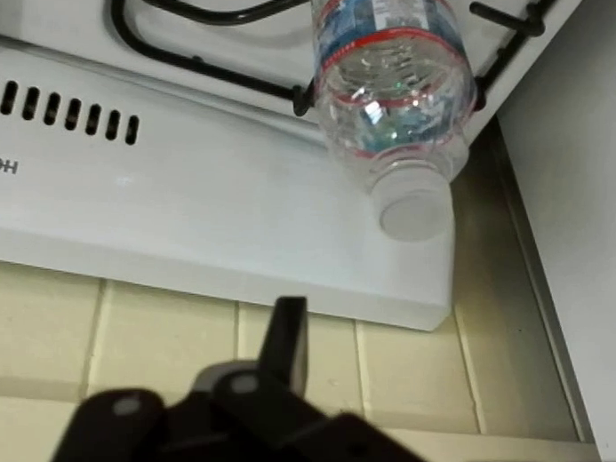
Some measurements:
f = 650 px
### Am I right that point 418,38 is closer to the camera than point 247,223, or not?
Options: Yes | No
Yes

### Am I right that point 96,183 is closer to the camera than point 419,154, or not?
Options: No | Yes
No

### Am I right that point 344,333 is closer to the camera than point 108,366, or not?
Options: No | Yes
No

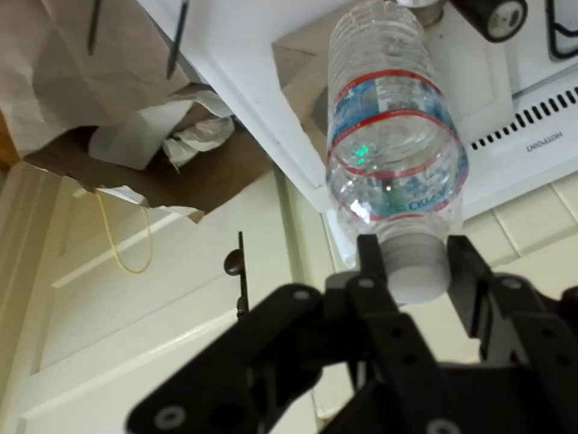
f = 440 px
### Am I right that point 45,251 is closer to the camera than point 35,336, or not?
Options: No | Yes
No

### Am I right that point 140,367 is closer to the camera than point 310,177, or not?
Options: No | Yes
No

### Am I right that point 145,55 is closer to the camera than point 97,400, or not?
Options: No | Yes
Yes

